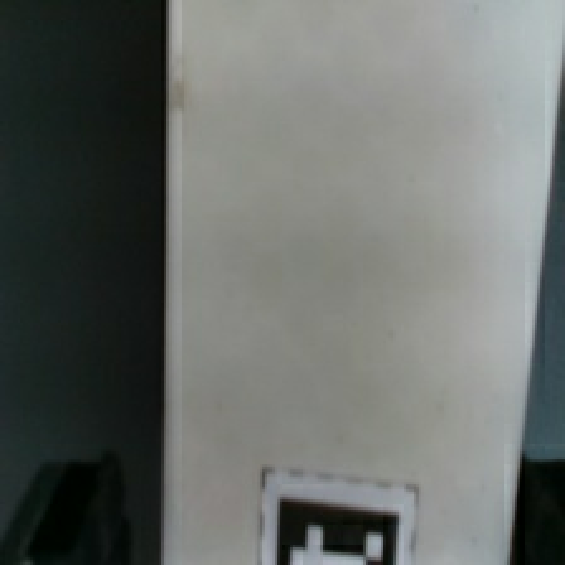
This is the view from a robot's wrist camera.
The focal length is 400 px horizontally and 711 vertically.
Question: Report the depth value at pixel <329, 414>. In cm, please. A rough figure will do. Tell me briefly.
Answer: Approximately 6 cm.

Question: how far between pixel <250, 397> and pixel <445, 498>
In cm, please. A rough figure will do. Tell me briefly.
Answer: Roughly 3 cm in a straight line.

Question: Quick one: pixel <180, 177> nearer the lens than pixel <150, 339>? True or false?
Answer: true

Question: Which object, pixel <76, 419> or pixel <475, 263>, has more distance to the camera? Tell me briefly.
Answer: The farther one is pixel <76, 419>.

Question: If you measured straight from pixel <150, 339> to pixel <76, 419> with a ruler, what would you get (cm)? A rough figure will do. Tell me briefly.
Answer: Straight line: 2 cm.

